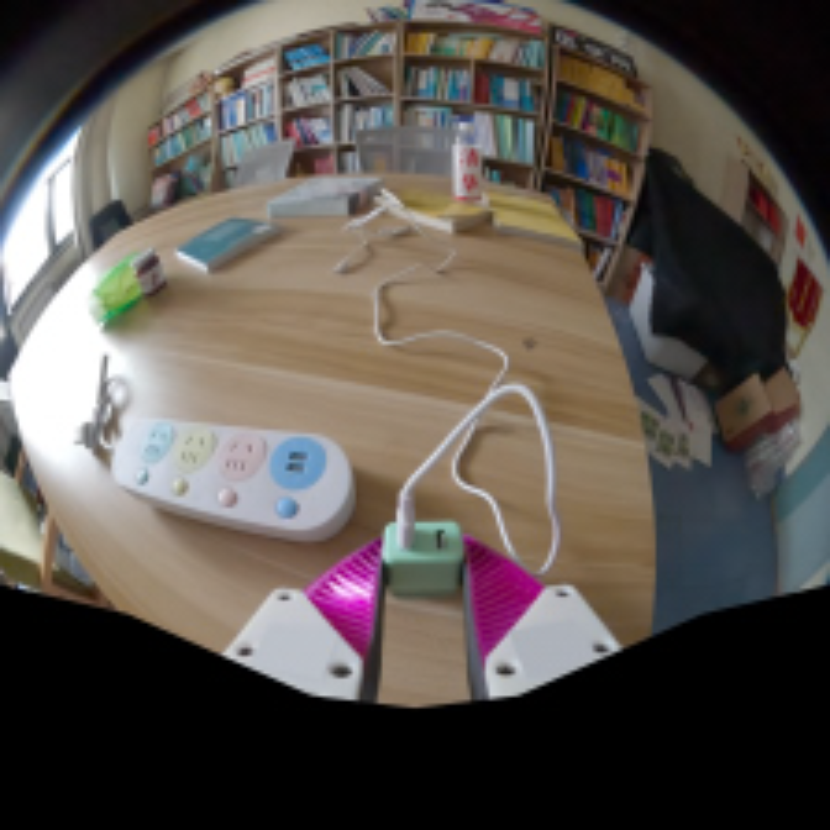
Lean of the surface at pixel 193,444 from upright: 89°
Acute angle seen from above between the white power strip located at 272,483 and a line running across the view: 2°
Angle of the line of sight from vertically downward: 36°
